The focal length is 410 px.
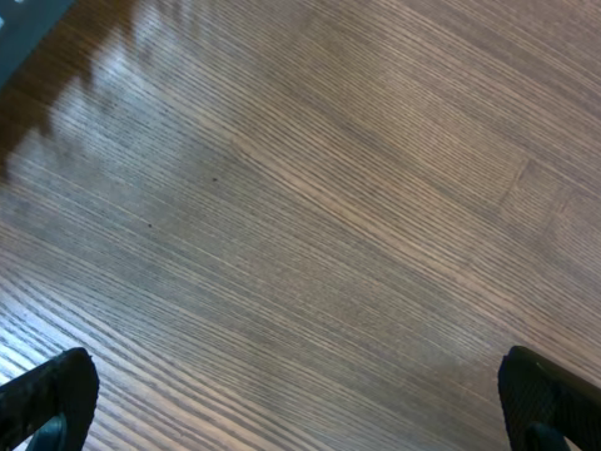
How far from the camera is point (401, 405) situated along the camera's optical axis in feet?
0.82

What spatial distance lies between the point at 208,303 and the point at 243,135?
0.10 meters

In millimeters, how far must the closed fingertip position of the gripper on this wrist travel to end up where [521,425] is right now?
50

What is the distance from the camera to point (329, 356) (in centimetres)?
24.7

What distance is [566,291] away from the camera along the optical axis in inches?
10.35

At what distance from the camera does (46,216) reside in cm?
23.3

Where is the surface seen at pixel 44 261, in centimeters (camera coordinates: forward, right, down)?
(23.3, -14.7, 2.1)

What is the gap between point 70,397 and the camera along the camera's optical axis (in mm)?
85

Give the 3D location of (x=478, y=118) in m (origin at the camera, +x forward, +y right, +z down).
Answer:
(0.259, 0.114, -0.068)

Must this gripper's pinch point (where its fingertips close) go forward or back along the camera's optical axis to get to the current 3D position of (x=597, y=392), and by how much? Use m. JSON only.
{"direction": "back", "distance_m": 0.025}

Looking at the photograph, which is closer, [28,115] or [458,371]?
[28,115]

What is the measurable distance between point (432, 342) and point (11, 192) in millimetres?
266

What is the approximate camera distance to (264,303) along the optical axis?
0.801 feet

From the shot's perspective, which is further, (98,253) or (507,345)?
(507,345)

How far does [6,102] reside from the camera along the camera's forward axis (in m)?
0.23

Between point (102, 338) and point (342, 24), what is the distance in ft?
0.78

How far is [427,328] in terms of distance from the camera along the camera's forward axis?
0.25 metres

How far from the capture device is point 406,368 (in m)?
0.25

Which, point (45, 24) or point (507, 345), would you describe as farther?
point (507, 345)

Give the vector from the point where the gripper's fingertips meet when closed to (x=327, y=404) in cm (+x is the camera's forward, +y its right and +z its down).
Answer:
(15.2, 1.7, 7.5)

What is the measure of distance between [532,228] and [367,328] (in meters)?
0.13

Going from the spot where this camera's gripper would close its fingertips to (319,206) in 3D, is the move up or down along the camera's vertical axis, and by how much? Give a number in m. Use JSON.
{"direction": "up", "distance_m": 0.046}

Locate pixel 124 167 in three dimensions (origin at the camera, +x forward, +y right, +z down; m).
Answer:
(0.238, -0.103, -0.034)

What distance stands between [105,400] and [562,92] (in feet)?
1.13

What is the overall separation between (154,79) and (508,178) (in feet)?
0.75
